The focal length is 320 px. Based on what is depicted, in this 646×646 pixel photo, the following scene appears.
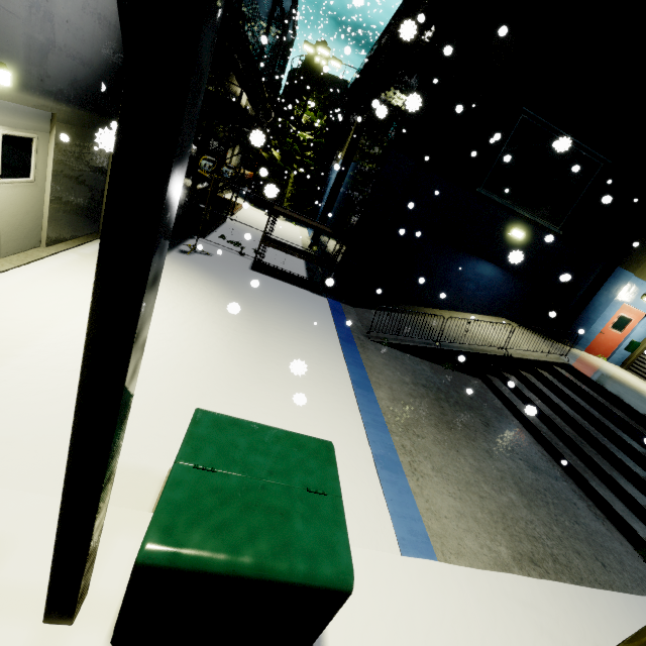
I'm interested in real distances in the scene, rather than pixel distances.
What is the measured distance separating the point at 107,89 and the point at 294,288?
258 inches

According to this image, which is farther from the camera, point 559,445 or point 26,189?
point 559,445

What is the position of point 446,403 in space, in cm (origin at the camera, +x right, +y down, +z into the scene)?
(295, 191, 770)

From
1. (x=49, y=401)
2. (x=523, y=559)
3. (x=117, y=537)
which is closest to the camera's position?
(x=117, y=537)

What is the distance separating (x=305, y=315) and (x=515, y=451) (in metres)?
5.90

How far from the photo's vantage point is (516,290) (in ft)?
42.5

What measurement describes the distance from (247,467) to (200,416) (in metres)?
0.64

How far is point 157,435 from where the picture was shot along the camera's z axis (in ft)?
12.5

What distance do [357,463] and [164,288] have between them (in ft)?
17.9

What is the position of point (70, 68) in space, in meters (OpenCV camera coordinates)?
(-4.34, -4.37, 5.54)

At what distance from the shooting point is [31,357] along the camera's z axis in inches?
160

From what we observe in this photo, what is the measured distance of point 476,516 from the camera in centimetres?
476

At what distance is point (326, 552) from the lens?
2.23 metres

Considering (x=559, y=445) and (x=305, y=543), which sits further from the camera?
(x=559, y=445)

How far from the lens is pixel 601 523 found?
5887 millimetres

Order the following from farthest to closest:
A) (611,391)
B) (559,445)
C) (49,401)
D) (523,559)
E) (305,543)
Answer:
(611,391) → (559,445) → (523,559) → (49,401) → (305,543)

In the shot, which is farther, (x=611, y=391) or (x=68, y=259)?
(x=611, y=391)

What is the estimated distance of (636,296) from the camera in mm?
13242

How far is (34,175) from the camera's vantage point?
5672mm

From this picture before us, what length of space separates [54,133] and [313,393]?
21.4ft

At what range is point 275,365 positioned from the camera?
616 centimetres

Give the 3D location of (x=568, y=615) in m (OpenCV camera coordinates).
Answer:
(2.85, 3.39, 3.74)

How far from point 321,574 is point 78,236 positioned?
863cm
